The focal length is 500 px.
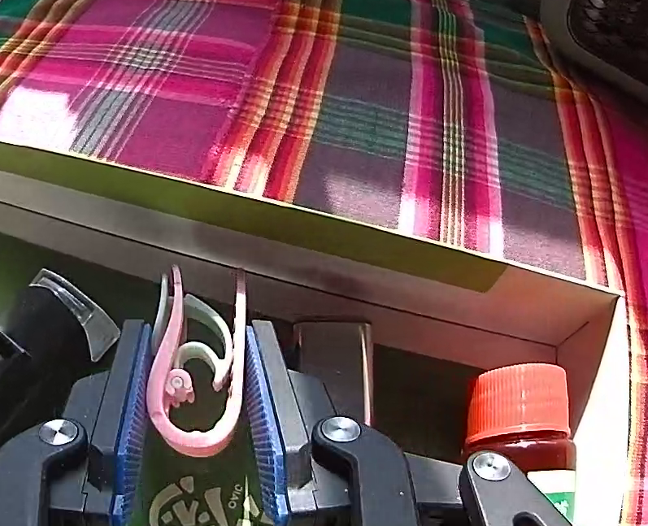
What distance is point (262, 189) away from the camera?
0.17 metres

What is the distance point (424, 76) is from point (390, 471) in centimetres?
17.9

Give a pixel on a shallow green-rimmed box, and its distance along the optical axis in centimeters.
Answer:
[196, 197], 12.2 centimeters

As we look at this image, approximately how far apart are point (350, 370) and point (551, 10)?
8.59 inches

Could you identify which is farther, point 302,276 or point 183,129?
point 183,129

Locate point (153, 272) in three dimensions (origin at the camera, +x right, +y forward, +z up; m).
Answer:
(-0.050, 0.140, -0.003)

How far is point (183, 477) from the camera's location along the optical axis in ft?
0.38

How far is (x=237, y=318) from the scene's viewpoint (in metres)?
0.12

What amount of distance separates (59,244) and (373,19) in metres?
0.18

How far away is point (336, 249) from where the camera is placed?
0.13 m

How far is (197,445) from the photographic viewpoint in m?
0.10

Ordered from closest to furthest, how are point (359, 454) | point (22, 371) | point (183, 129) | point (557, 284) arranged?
point (359, 454)
point (22, 371)
point (557, 284)
point (183, 129)

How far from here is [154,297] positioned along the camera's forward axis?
13.7cm

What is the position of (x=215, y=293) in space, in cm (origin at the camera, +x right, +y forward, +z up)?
(-3.1, 14.0, -0.9)

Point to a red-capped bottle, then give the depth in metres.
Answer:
(521,421), 0.105 metres

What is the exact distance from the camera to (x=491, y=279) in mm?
124

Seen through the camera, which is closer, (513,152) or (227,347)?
(227,347)

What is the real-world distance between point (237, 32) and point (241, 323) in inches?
5.91

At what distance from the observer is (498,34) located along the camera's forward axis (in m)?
0.24
